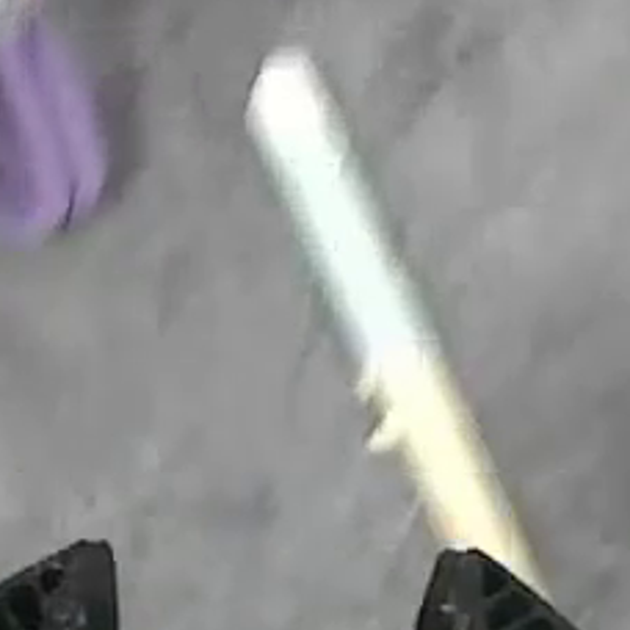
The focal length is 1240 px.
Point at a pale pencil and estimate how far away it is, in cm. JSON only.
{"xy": [379, 313], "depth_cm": 24.5}
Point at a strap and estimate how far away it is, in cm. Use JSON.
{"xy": [9, 109], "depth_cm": 23.5}
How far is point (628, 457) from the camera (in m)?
0.254
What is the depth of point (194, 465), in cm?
25.1
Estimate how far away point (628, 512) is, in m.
0.257
